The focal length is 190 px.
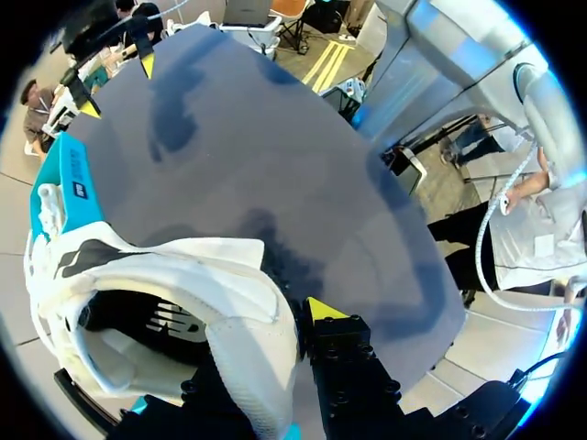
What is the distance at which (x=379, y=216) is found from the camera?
0.413 metres

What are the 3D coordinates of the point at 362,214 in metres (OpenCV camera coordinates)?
(0.157, -0.023, 0.408)

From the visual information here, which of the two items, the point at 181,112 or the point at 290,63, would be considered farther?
the point at 290,63

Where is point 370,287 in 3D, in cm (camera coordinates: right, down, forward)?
(17.6, 14.1, 39.4)

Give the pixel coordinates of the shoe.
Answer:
[175, 285]

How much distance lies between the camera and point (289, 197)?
391 millimetres

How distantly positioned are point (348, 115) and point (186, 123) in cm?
91.7

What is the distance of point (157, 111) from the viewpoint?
14.54 inches

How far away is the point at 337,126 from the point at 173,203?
16.42 inches

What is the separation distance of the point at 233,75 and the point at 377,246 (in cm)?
58.4

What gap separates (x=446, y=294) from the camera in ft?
1.388

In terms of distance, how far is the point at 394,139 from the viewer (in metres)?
0.690

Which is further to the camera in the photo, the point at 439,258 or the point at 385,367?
the point at 439,258

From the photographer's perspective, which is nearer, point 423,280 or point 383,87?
point 423,280

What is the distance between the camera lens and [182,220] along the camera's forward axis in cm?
35.9

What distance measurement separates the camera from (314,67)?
1.347 metres

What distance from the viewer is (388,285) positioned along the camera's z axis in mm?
400

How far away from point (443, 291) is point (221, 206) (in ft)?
2.104
